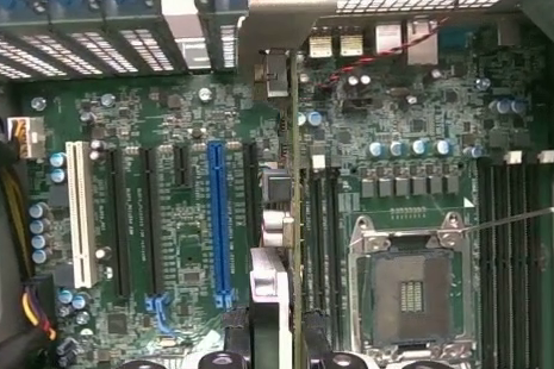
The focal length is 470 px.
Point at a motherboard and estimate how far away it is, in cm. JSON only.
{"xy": [157, 175], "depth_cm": 28.3}
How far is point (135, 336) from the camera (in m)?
0.29
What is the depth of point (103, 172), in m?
0.28
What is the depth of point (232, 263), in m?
0.28
